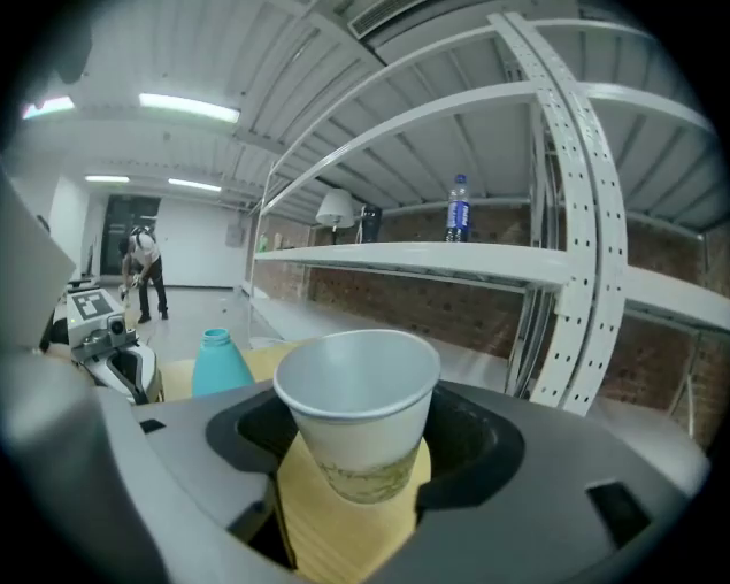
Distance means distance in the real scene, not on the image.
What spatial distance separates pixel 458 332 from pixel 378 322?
51.0 cm

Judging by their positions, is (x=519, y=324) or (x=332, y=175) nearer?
(x=519, y=324)

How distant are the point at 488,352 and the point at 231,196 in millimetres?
5921

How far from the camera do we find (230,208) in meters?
4.279

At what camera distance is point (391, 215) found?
117.0 cm

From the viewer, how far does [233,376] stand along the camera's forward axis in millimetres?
122

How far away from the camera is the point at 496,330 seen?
0.729 meters

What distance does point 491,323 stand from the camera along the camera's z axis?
746mm

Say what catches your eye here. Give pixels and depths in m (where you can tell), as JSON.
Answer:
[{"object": "cup", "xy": [356, 412]}, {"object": "container", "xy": [219, 363], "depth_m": 0.117}, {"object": "person", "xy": [144, 271]}]

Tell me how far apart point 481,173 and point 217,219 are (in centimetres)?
625.2

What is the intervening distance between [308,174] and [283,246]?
631 millimetres

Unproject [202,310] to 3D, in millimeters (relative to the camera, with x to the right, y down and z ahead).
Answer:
(-2943, 337, 2458)

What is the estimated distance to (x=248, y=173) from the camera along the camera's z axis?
284.8 centimetres

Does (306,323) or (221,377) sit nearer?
(221,377)

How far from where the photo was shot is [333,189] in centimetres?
85.0

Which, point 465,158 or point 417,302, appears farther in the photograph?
point 417,302

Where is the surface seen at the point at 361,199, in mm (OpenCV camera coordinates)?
(-21, -590, 1034)

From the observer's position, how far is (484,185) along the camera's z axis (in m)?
0.627
